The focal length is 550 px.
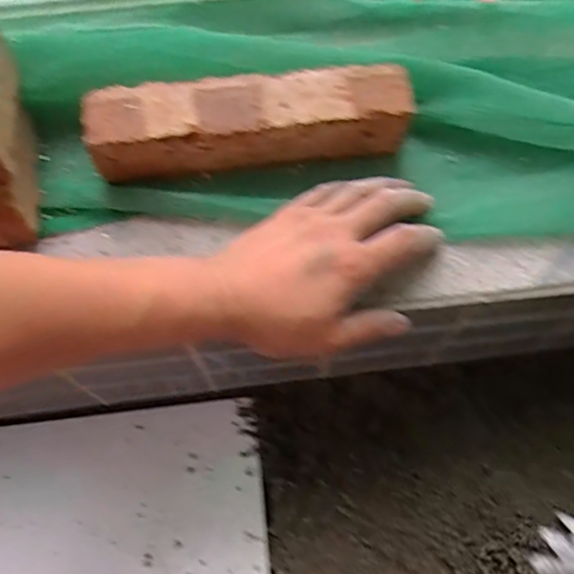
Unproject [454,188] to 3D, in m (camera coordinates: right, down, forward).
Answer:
(0.121, -0.071, 0.395)

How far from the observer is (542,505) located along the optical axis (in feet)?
1.525

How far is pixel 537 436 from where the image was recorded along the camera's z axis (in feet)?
1.601

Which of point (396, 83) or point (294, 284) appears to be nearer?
point (294, 284)

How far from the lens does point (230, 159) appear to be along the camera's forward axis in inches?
15.29

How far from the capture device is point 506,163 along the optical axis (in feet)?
1.313

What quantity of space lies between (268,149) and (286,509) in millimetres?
298

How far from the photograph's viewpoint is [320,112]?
37.1 cm

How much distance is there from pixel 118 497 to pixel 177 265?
265 millimetres

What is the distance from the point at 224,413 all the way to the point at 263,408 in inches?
1.41

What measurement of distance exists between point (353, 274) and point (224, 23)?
10.10 inches

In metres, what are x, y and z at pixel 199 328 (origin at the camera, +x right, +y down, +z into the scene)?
(-0.050, 0.024, 0.310)

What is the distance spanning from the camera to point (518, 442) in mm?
487

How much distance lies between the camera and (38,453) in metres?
0.489

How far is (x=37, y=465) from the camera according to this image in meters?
0.486

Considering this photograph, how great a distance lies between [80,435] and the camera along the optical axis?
49.5 centimetres

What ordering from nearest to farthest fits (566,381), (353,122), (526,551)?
(353,122)
(526,551)
(566,381)

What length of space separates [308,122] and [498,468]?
339 mm

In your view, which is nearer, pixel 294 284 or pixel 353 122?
pixel 294 284

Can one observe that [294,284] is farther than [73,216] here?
No

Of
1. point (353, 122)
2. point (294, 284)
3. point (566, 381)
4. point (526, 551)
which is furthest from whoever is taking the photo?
point (566, 381)

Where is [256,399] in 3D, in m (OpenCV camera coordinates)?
(-0.028, 0.103, 0.500)

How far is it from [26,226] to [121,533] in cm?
26.8
